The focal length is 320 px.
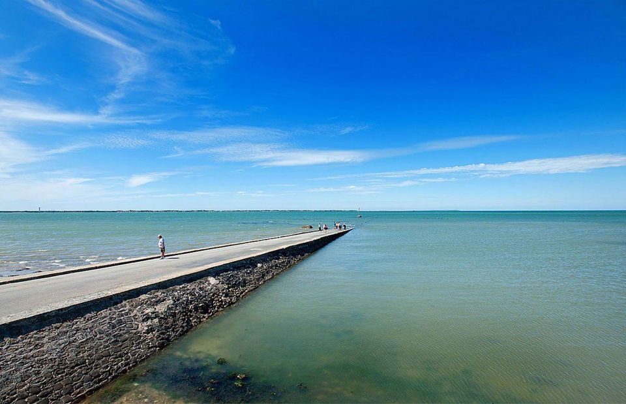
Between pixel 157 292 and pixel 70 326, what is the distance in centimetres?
291

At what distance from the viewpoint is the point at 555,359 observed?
785 centimetres

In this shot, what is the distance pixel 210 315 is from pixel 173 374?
4266 mm

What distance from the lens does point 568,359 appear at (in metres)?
7.86

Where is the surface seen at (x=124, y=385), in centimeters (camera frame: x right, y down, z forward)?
(-396, 384, 673)

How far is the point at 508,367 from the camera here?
7.47 m

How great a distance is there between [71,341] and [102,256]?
67.2 feet

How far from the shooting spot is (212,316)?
37.2 feet

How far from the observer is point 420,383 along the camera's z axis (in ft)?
22.5

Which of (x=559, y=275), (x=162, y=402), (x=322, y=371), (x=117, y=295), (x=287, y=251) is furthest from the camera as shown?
(x=287, y=251)

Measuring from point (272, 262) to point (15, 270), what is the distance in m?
14.7

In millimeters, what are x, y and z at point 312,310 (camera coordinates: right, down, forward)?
(-12, 4010, 11883)

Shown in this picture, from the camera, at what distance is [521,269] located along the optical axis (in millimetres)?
19547

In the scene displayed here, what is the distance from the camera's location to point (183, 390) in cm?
650

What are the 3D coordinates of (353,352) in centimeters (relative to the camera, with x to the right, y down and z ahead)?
(103, 388, 826)

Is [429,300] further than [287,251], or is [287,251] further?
[287,251]

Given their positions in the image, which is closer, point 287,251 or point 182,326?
point 182,326

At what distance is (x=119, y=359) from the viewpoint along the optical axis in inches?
291

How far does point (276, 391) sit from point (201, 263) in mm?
10936

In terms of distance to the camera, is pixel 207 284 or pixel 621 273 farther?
pixel 621 273

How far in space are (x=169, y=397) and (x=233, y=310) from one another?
5.84 metres

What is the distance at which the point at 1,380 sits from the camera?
227 inches

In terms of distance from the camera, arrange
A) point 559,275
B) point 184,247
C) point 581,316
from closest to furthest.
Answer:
1. point 581,316
2. point 559,275
3. point 184,247
